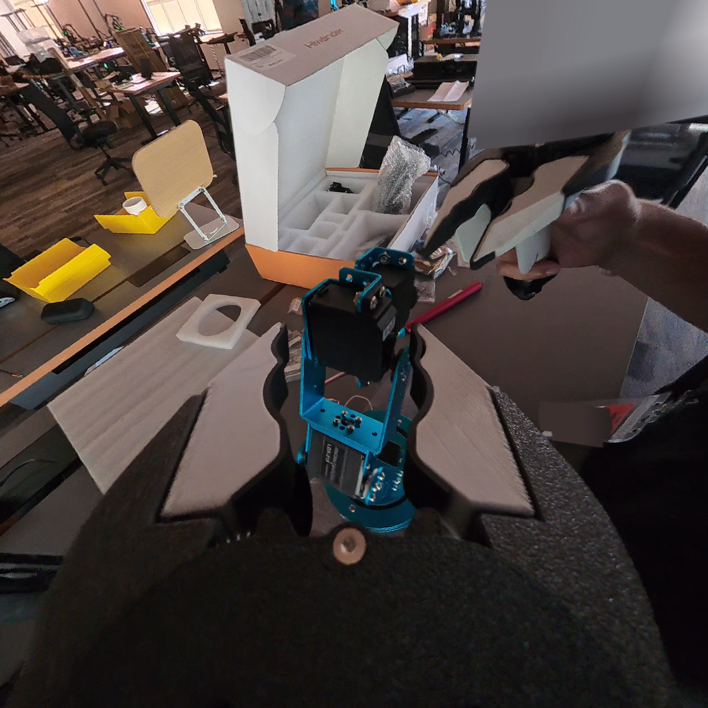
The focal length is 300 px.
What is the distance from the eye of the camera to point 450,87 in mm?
2181

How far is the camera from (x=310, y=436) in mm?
189

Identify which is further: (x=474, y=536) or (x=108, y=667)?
(x=474, y=536)

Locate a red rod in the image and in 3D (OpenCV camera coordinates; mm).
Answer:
[444,302], at (156, -88, 510)

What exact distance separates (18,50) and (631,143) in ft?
27.67

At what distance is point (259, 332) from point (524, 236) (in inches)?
18.40

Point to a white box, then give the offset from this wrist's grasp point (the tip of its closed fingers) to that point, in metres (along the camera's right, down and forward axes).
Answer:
(306, 134), offset (-0.092, -0.411, 0.422)

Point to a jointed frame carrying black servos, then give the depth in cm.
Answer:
(344, 329), 13.6 cm

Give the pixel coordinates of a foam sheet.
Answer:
[126, 402]

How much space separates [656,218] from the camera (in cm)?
24.7

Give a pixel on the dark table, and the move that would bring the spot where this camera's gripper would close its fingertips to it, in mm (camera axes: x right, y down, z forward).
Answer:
(517, 344), offset (253, 0, 309)

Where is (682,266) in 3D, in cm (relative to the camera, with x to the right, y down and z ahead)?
(28.5, -7.6, 25.7)

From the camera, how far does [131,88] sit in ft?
13.44

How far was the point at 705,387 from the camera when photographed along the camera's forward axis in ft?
0.89

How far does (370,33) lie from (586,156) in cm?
45.2

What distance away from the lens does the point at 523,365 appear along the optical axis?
438mm

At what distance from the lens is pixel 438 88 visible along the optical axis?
219.7cm

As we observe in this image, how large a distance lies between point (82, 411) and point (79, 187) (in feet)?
19.13

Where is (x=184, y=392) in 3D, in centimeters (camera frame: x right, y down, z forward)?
(-28.2, 6.5, 49.3)

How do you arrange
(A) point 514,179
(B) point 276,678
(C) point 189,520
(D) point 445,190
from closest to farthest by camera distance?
(B) point 276,678
(C) point 189,520
(A) point 514,179
(D) point 445,190

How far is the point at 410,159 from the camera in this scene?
59.7 centimetres

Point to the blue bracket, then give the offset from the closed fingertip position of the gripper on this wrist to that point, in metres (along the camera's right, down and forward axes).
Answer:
(350, 428), offset (-0.002, 0.058, 0.020)

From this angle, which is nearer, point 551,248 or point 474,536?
point 474,536
